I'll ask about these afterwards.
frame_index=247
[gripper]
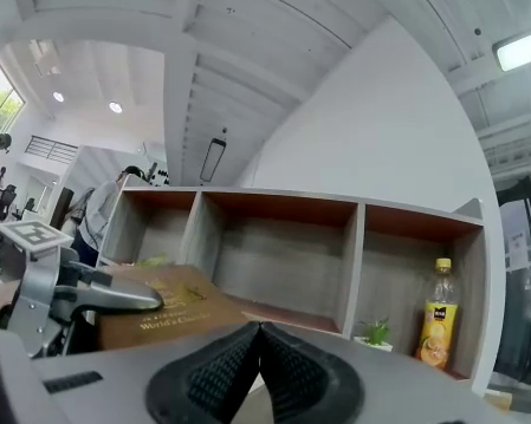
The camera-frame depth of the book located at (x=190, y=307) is 169 mm.
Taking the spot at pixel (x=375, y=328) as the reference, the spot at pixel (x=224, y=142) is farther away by 1863 mm.
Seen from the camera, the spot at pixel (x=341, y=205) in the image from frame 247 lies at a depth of 298 mm.
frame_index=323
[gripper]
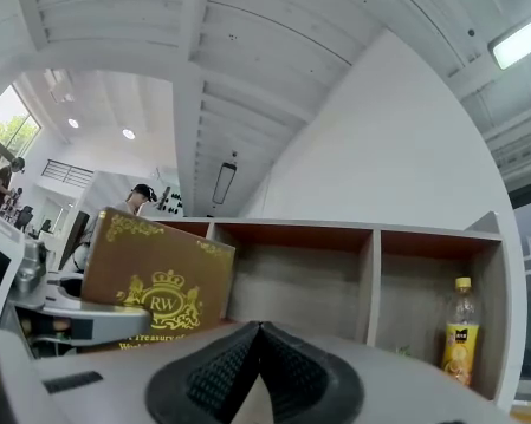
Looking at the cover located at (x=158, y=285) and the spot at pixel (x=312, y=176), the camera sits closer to the cover located at (x=158, y=285).
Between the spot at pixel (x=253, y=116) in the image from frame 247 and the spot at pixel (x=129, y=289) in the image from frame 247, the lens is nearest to the spot at pixel (x=129, y=289) in the image from frame 247.
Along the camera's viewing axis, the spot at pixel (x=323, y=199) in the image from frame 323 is 1004 mm out.
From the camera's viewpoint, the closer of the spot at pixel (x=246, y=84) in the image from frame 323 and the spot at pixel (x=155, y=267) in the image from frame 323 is the spot at pixel (x=155, y=267) in the image from frame 323.
